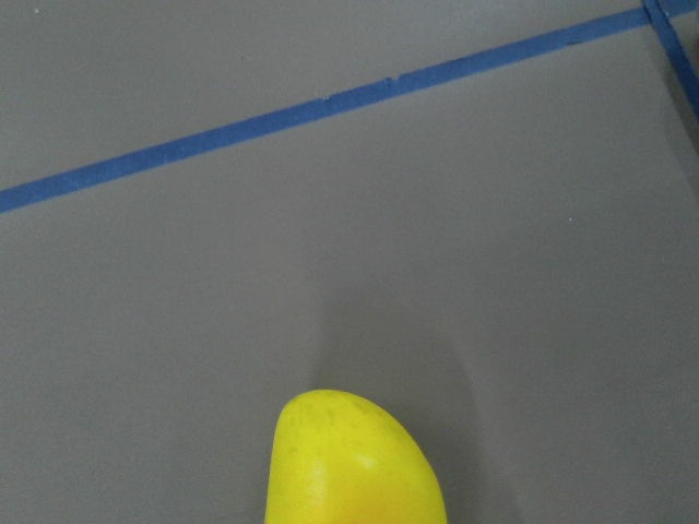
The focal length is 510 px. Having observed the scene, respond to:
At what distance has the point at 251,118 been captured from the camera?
228 millimetres

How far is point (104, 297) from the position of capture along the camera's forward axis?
0.700 feet

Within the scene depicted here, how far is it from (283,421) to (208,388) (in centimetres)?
4.9

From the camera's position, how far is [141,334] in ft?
0.695

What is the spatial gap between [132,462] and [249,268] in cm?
9.1

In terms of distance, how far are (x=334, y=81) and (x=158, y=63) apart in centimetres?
8.0

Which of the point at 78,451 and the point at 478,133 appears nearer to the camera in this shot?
the point at 78,451

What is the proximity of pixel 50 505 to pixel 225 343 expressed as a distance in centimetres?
9.3

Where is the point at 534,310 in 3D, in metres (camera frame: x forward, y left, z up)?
(0.219, -0.080, -0.020)

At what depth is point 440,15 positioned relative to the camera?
23.9 cm

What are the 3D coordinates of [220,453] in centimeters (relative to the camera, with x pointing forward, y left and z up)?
(20.6, 5.3, -7.7)

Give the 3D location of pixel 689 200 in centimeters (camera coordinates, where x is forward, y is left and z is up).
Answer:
(22.8, -15.3, 2.9)

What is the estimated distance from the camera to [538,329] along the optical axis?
218 millimetres

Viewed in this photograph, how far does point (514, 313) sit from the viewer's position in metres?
0.219

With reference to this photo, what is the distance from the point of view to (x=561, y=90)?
9.24 inches

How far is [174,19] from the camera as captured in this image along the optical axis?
0.233 meters

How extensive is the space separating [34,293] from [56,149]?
64 mm

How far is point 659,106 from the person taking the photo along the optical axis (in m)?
0.235

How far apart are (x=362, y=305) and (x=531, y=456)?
0.094 meters

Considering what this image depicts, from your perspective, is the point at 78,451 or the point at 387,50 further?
the point at 387,50
